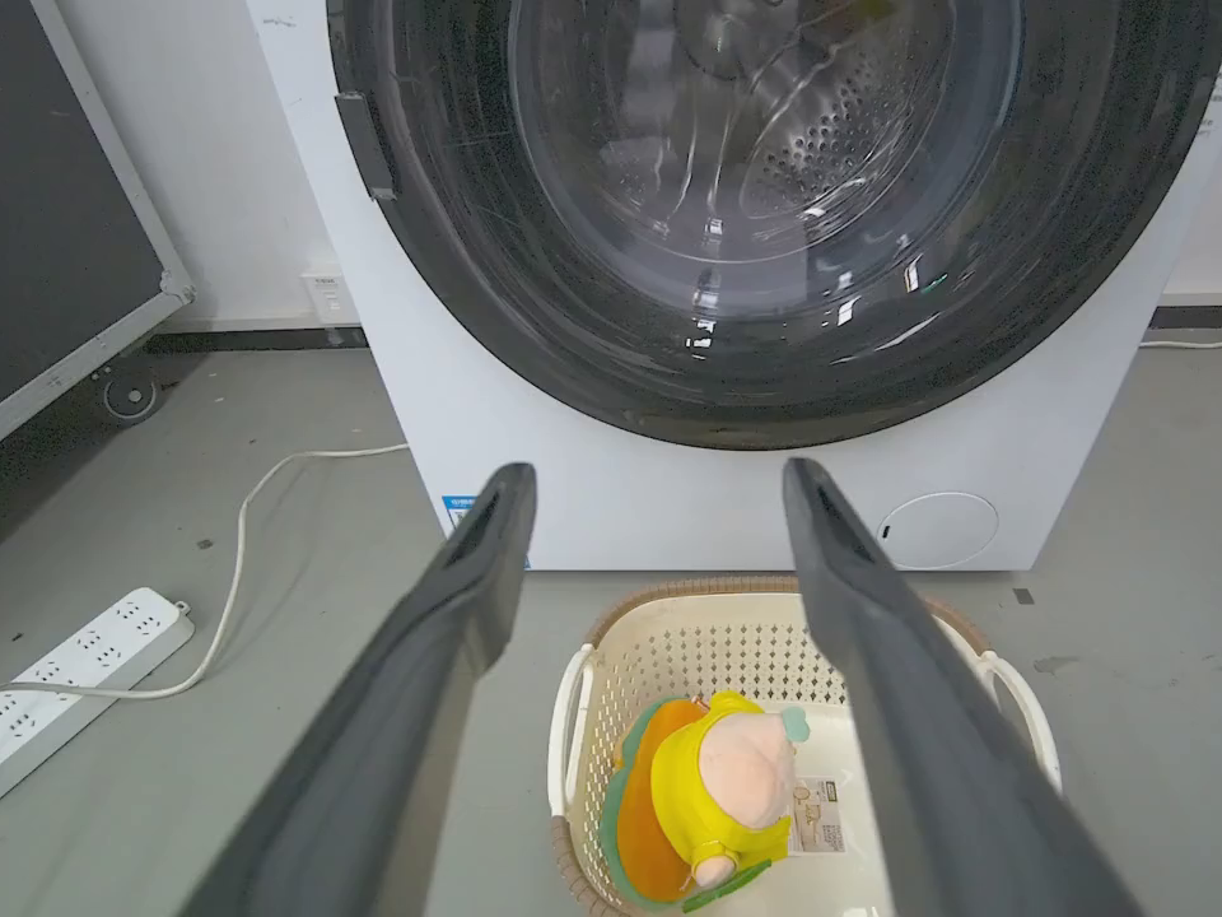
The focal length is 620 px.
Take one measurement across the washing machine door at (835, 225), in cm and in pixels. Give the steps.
Physical span ≈ 47.4 cm
Opposite edges: (388, 225), (1144, 225)
Span in the image = 1144 - 388 = 756 px
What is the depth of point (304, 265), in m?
1.091
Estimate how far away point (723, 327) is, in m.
0.466
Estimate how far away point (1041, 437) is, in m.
0.527
